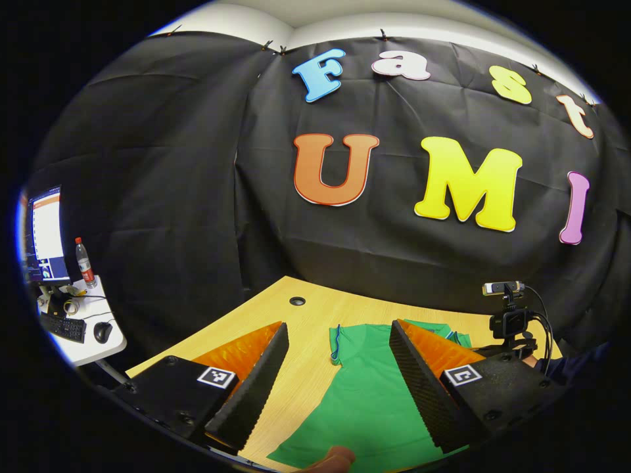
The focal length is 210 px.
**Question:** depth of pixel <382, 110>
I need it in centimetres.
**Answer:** 60.0 centimetres.

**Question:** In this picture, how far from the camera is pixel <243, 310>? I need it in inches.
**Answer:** 22.6 inches.

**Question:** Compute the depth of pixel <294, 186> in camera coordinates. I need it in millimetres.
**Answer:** 771 millimetres.

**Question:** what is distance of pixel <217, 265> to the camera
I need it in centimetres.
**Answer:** 81.5 centimetres.

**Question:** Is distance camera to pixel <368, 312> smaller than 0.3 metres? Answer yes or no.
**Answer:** No.

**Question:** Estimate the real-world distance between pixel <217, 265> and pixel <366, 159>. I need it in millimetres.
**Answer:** 742 millimetres.

